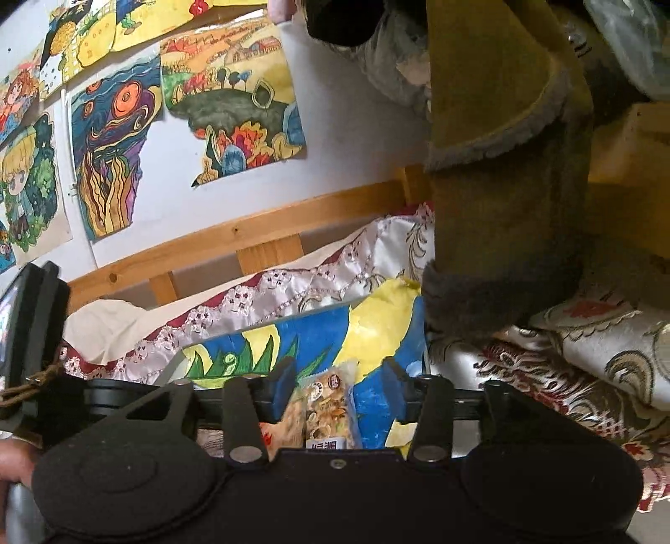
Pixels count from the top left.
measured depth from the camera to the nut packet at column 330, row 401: 0.23 m
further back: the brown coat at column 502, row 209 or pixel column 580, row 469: the brown coat at column 502, row 209
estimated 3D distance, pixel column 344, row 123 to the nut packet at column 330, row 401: 0.53 m
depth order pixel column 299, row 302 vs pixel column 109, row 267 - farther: pixel column 109, row 267
